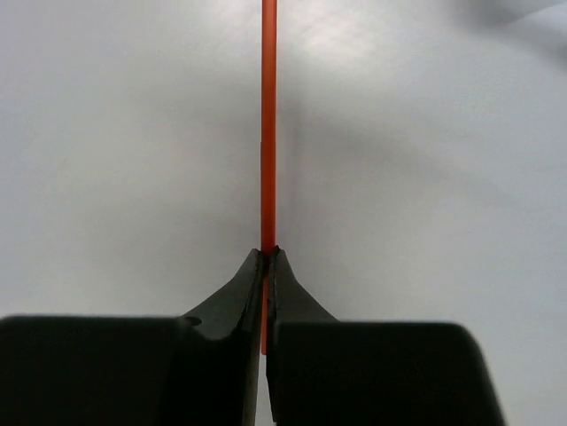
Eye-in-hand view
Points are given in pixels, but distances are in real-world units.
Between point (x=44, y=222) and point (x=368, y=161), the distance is 7.7 inches.
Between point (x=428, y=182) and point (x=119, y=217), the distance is 7.2 inches.
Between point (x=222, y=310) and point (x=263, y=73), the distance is 5.2 inches.
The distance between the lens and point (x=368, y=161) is 7.6 inches.
